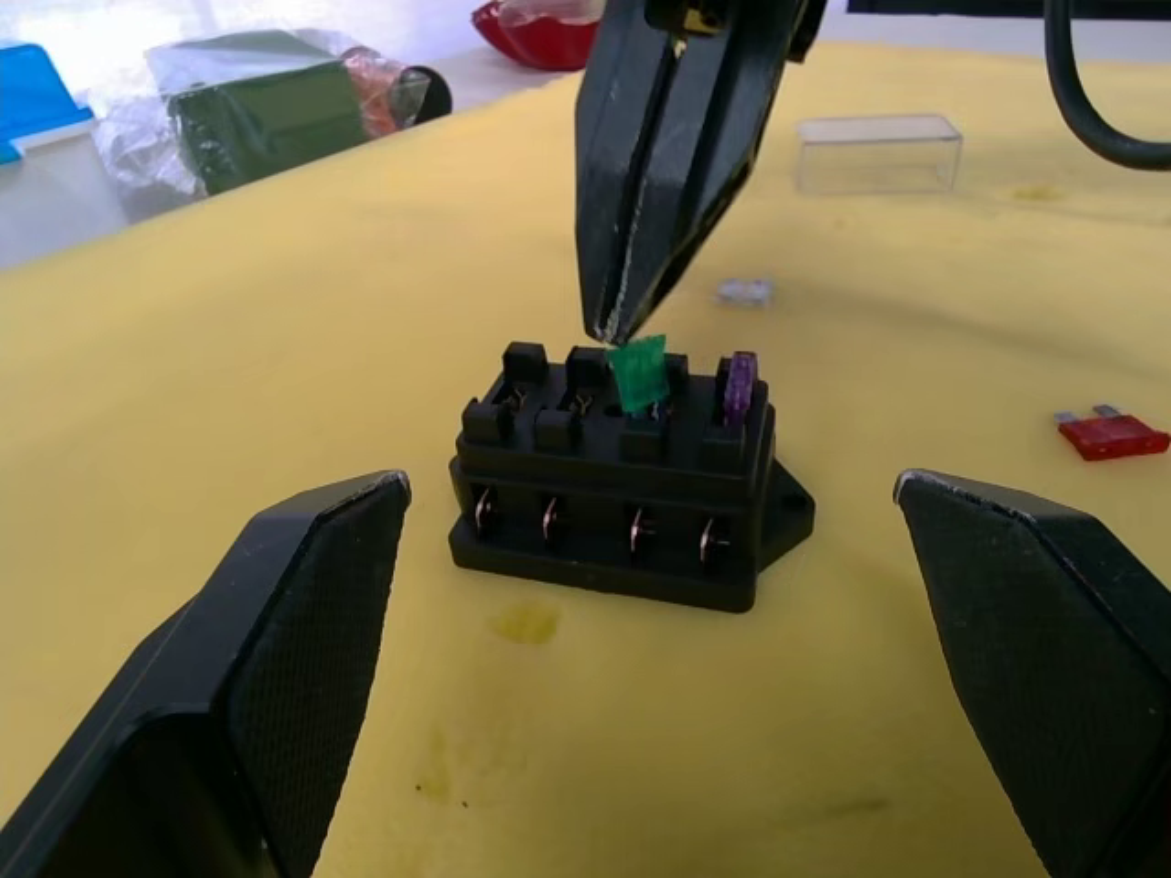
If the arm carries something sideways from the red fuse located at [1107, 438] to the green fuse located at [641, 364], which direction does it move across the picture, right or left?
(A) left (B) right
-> (A)
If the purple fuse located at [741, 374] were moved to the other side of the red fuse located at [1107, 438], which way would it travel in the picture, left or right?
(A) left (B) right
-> (B)
